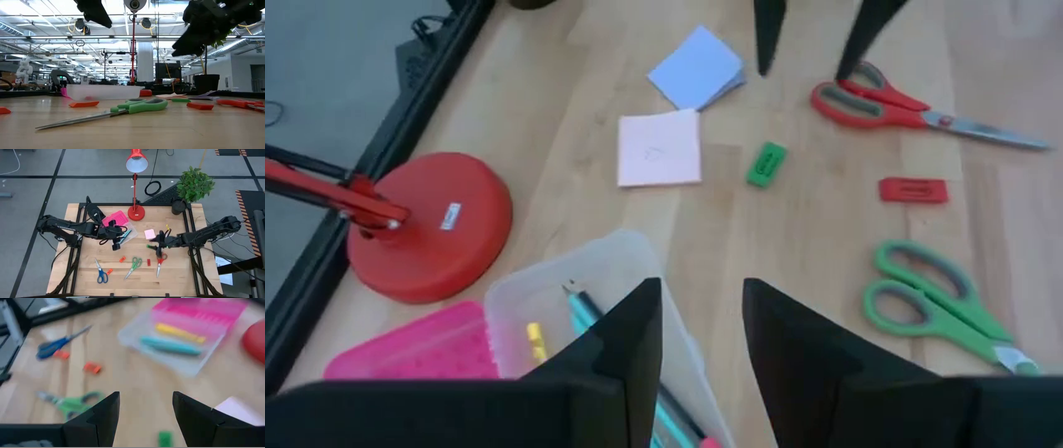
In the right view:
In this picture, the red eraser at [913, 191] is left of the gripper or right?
Right.

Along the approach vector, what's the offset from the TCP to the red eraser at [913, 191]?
Around 224 mm to go.

